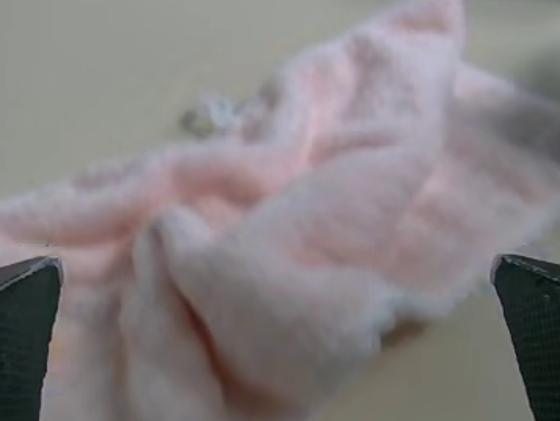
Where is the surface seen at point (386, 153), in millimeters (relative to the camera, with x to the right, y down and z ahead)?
(46, -25, 279)

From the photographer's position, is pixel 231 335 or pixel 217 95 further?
pixel 217 95

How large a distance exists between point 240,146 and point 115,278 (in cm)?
8.9

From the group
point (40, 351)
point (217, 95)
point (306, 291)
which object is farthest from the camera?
point (217, 95)

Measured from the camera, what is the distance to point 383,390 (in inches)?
8.15

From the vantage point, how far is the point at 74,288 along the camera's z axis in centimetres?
23.2

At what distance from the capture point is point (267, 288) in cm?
17.3

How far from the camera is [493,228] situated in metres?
0.28

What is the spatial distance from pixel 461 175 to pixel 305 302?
0.534 feet

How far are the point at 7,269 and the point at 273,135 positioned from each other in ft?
0.74

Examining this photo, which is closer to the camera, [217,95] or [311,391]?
[311,391]

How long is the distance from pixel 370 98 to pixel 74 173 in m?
0.16

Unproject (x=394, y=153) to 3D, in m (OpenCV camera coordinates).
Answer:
(0.050, -0.025, 0.280)

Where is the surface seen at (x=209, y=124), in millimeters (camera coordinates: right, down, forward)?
(-38, -46, 329)

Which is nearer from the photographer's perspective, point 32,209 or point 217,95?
point 32,209

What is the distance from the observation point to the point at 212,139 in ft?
1.05

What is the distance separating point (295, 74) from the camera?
0.34m

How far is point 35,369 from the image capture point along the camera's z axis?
8.4 cm

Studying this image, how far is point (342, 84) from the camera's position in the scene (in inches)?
14.12

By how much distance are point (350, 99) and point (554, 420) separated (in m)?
0.28

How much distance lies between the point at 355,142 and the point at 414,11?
0.429 ft

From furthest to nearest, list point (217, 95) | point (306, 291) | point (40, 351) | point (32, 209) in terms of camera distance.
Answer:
point (217, 95)
point (32, 209)
point (306, 291)
point (40, 351)

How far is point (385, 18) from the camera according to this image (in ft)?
1.30
